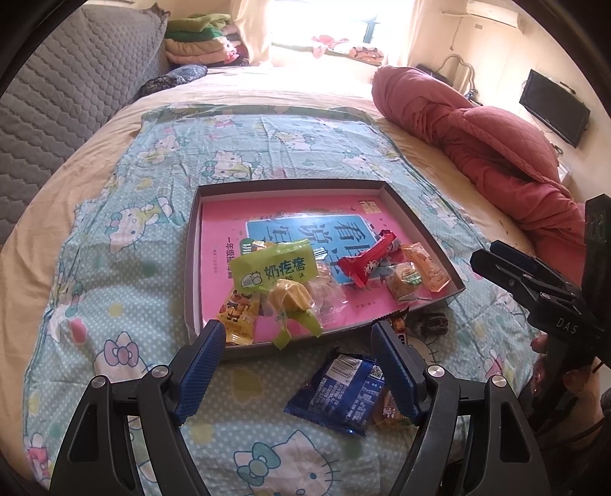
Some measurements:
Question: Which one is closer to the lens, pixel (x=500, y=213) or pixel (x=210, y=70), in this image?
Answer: That would be pixel (x=500, y=213).

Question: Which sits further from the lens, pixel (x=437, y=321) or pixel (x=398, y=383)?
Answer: Pixel (x=437, y=321) is the farther one.

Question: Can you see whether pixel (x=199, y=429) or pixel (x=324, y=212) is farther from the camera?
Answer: Pixel (x=324, y=212), I'd say.

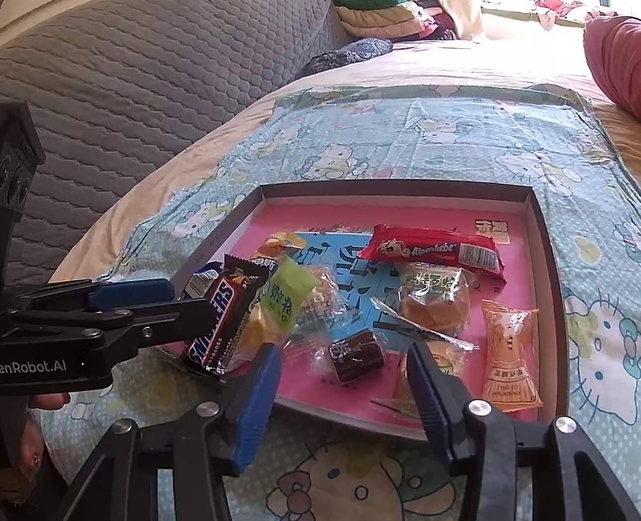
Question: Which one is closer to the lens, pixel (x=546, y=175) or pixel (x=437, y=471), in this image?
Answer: That would be pixel (x=437, y=471).

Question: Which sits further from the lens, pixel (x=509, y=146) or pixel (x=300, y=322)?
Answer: Pixel (x=509, y=146) is the farther one.

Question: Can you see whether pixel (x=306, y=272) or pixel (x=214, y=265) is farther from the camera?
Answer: Pixel (x=214, y=265), I'd say.

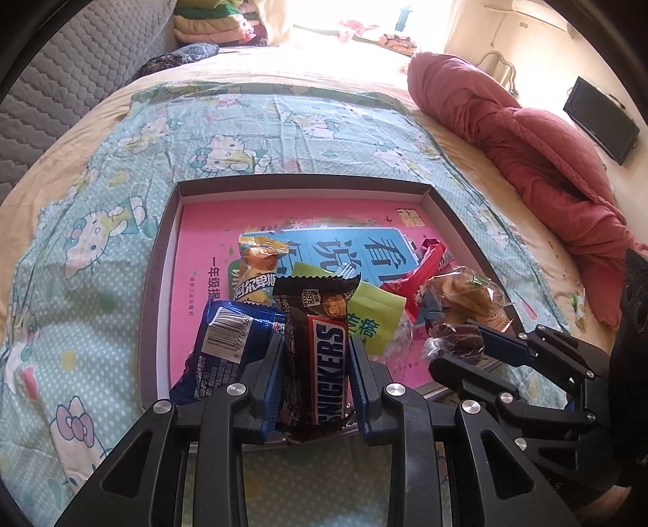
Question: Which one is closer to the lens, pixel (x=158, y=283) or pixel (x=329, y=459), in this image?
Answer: That would be pixel (x=329, y=459).

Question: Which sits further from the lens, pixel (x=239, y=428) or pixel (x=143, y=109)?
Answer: Pixel (x=143, y=109) is the farther one.

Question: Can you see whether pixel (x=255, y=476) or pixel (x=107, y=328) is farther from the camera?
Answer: Pixel (x=107, y=328), I'd say.

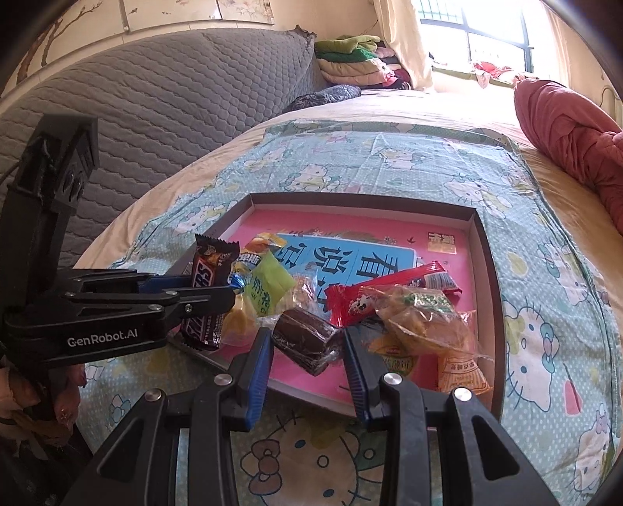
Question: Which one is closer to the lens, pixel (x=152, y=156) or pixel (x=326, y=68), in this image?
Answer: That would be pixel (x=152, y=156).

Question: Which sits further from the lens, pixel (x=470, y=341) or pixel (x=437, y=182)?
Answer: Pixel (x=437, y=182) is the farther one.

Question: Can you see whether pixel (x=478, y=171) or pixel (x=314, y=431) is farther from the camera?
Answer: Pixel (x=478, y=171), I'd say.

